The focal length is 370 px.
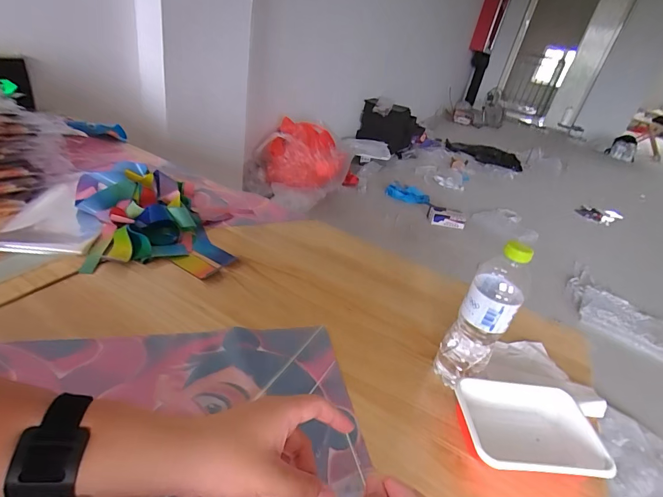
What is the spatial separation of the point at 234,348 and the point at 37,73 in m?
2.308

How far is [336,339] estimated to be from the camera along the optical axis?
0.543 meters

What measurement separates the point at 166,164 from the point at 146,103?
3.555 ft

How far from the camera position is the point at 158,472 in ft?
0.790

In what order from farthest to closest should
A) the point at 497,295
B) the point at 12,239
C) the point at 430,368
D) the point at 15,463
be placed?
the point at 12,239 → the point at 430,368 → the point at 497,295 → the point at 15,463

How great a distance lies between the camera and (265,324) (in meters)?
0.558

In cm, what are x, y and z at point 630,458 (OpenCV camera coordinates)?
(82.5, 58.0, 102.4)

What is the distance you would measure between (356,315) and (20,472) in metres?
0.434

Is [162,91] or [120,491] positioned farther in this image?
[162,91]

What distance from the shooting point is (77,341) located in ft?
1.577

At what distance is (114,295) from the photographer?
1.883 ft

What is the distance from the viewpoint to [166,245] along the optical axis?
68.3 cm

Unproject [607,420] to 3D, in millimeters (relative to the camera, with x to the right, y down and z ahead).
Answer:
(813, 508, 1097)

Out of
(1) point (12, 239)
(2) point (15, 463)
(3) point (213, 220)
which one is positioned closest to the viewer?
(2) point (15, 463)

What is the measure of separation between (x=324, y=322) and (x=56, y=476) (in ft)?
1.240

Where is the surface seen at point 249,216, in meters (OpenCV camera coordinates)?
(-0.186, -0.072, 0.840)

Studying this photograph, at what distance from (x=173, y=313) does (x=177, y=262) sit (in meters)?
0.119

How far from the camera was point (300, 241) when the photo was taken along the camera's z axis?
29.89 inches

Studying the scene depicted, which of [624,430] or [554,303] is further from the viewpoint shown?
[554,303]

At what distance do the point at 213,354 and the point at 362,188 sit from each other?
6.896 feet

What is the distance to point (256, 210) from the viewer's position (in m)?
0.860

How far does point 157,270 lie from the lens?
631mm

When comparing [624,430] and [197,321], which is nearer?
[197,321]
